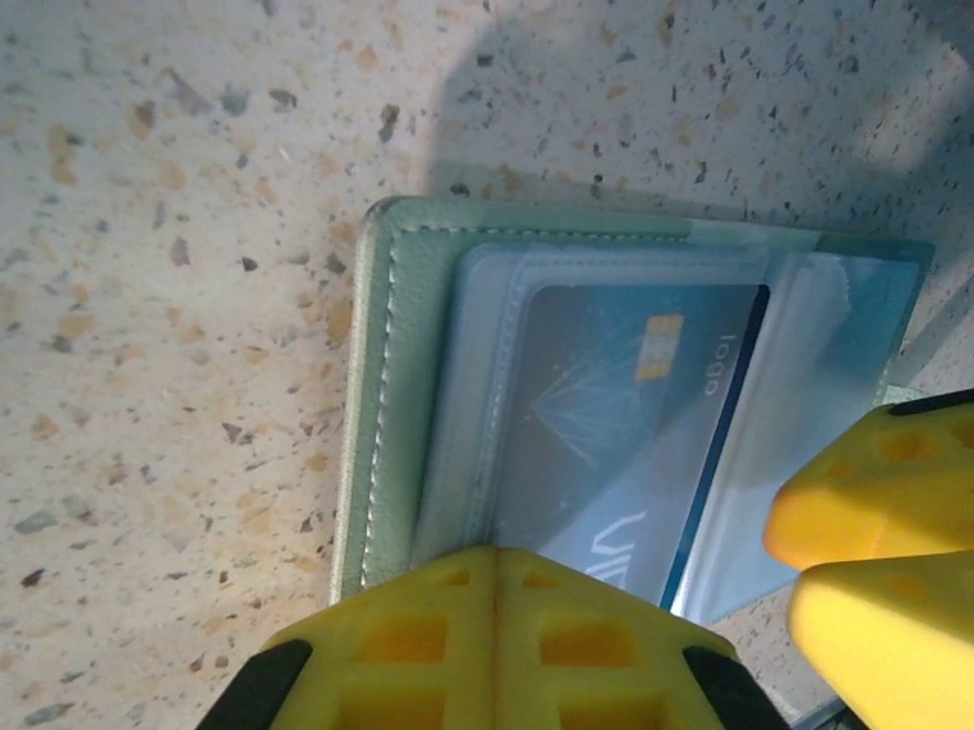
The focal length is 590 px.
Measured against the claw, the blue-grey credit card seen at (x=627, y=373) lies right.
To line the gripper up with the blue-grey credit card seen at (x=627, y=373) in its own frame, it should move 22 millimetres right and 26 millimetres up.
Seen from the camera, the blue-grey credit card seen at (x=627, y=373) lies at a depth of 100 millimetres.
